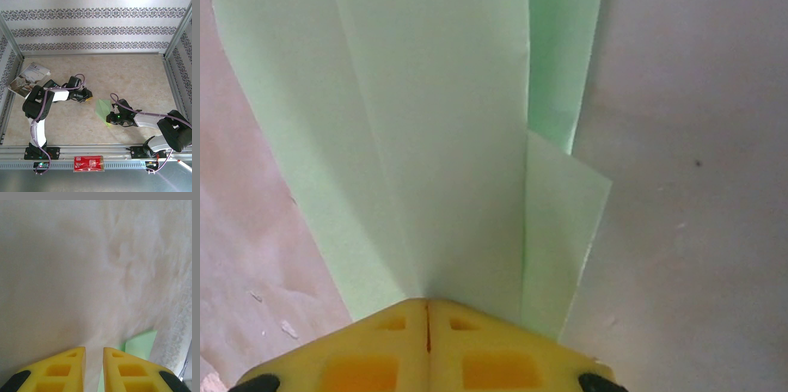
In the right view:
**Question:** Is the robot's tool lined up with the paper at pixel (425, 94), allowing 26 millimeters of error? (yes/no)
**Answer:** no

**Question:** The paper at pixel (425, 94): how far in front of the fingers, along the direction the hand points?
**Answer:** around 1.0 centimeters

